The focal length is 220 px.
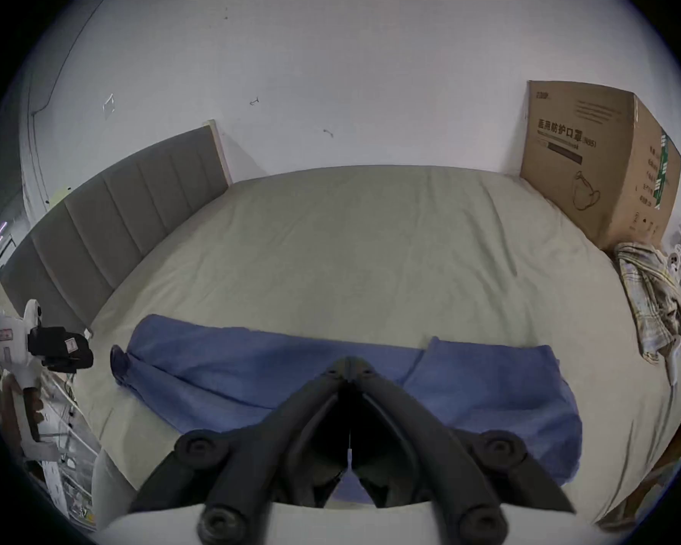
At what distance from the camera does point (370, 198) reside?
23.06 inches

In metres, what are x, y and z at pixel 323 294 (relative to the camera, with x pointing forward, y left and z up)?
(0.333, 0.026, -0.033)

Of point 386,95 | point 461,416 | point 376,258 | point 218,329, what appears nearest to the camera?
point 461,416

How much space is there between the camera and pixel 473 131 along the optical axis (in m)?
0.692

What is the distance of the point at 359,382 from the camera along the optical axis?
82 mm

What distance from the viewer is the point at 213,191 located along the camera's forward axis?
903 mm

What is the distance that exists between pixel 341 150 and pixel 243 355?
91.4 cm

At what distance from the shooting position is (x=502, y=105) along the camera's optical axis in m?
0.565

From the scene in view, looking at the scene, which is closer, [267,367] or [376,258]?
[267,367]

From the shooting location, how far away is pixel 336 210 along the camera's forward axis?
55.0 cm

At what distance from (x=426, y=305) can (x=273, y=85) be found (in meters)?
1.049

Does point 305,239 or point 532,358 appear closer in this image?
point 532,358

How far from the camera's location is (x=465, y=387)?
18.3cm

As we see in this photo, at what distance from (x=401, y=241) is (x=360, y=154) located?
660 mm

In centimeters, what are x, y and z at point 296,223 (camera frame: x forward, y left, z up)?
(52.6, 11.1, 12.3)

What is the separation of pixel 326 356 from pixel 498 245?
0.394 meters

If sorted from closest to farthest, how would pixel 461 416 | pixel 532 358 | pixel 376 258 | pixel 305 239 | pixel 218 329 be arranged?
pixel 461 416 < pixel 532 358 < pixel 218 329 < pixel 376 258 < pixel 305 239

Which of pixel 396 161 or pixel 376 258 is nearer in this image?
pixel 376 258

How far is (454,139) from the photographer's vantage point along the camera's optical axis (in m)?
0.744

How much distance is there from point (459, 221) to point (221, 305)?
52.7cm

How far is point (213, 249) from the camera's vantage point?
0.493 m

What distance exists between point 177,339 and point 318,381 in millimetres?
338

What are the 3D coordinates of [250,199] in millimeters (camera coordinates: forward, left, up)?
(742, 341, 273)
